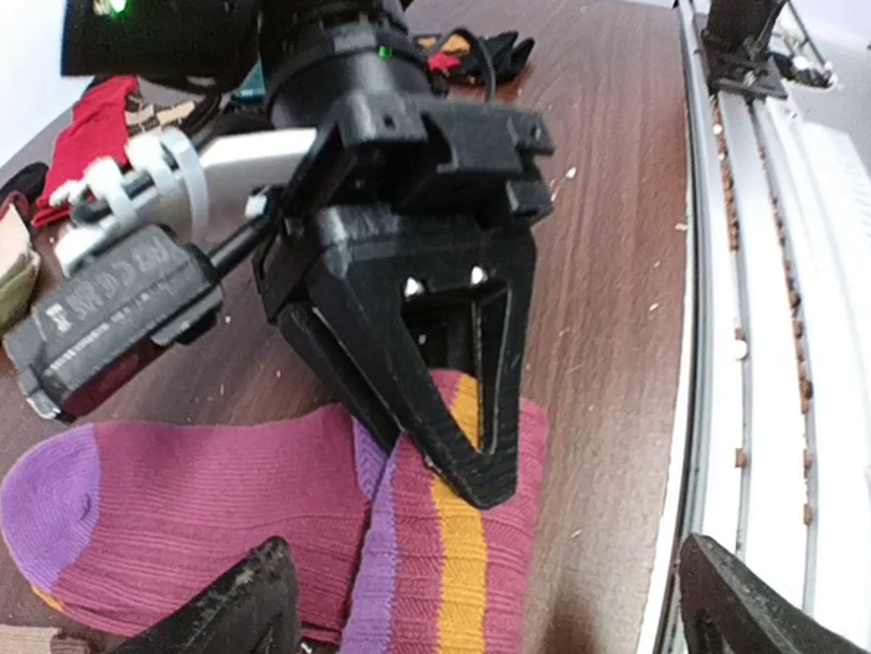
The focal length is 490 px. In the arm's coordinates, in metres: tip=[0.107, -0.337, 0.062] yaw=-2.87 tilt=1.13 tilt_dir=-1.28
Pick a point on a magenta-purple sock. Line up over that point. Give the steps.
Magenta-purple sock: at (176, 515)
Going straight down, the gripper lands at: (493, 586)
Offset right in the image ≈ -0.112 m
Offset up in the image ≈ 0.016 m
Image right, in the arm's axes = (cos(yaw), sin(yaw)) = (cos(-2.87), sin(-2.87)) = (-0.963, -0.268)
Image up, in the arm's axes = (-sin(yaw), cos(yaw)) = (0.268, -0.963)
Move = offset right * image right + offset up * image up = -0.112 * (-0.963, -0.268) + 0.016 * (0.268, -0.963) = (0.112, 0.015) m
Target = tip + move = (0.107, -0.337) + (0.112, 0.015) = (0.219, -0.322) m
Distance to move = sqrt(0.112^2 + 0.015^2) = 0.113 m
Already lined up (within 0.02 m)? 0.113 >= 0.02, so no
